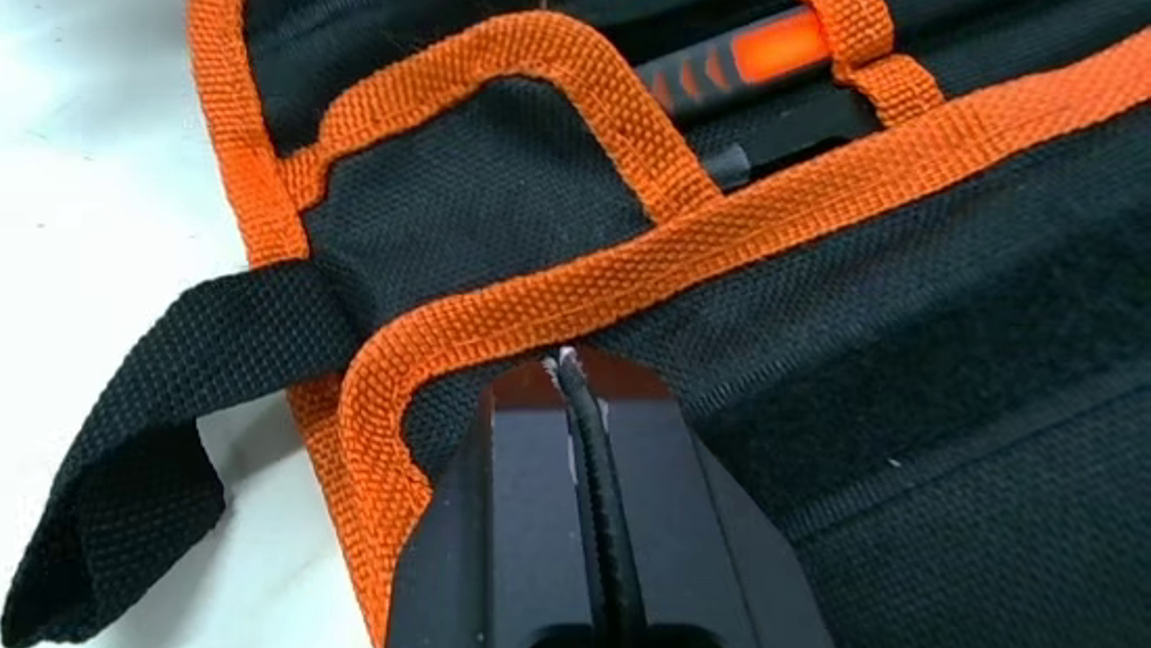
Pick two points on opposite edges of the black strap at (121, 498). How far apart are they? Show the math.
Physical span ≈ 6.2 cm
Endpoints: (3, 641), (313, 268)
Span in the image = sqrt((313 - 3)^2 + (641 - 268)^2) = 485 px
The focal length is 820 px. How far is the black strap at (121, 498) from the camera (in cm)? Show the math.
Distance = focal length * physical span / span in the image = 820 * 6.2 / 485 = 10.5 cm
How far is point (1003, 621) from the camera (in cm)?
8.8
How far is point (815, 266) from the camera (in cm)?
10.5
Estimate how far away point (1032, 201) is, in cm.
10.5
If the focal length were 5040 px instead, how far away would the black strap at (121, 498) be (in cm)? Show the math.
Distance = focal length * physical span / span in the image = 5040 * 6.2 / 485 = 64.4 cm
